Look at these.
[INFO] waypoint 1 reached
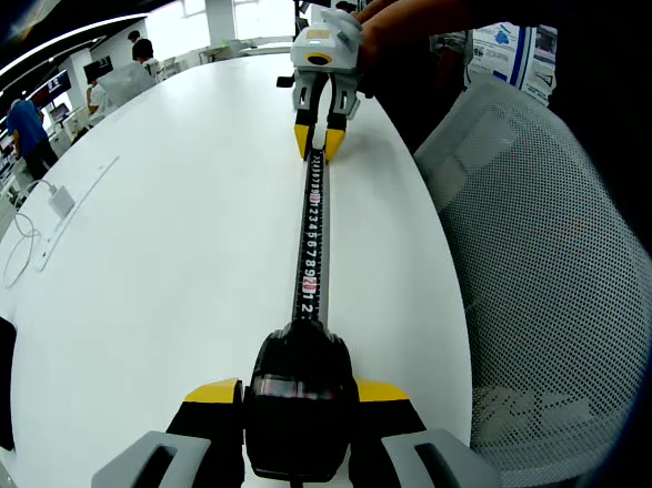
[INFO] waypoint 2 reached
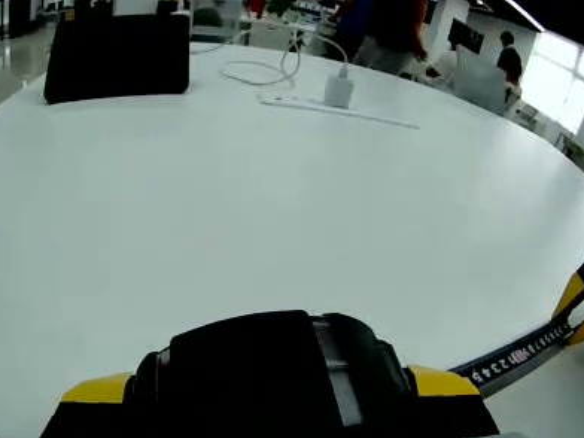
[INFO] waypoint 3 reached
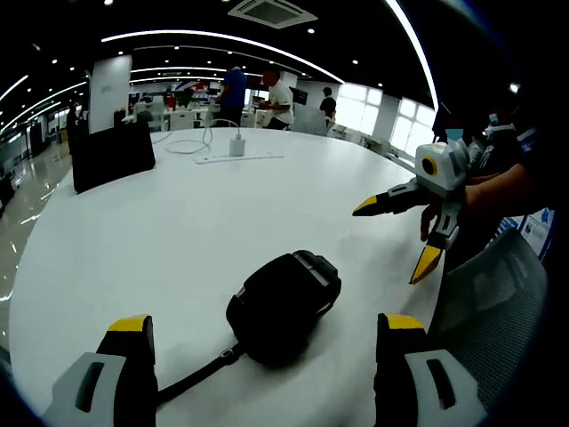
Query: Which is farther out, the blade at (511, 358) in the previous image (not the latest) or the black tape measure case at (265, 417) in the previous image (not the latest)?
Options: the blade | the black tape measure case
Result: the blade
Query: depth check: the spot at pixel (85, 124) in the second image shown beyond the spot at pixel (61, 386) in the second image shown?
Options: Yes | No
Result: Yes
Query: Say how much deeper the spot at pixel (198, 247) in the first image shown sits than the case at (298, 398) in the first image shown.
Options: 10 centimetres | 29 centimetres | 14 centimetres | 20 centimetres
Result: 14 centimetres
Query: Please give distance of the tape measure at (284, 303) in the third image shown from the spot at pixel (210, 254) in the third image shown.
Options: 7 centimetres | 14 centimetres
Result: 14 centimetres
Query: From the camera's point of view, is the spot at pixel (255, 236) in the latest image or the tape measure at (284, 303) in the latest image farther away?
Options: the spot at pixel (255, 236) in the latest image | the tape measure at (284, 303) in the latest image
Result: the spot at pixel (255, 236) in the latest image
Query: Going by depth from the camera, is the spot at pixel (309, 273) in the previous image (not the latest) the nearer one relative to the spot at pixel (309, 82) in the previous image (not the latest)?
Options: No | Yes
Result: Yes
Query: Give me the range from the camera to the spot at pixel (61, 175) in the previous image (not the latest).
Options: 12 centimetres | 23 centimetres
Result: 23 centimetres
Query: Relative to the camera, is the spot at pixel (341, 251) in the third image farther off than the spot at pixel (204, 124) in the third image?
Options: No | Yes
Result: No
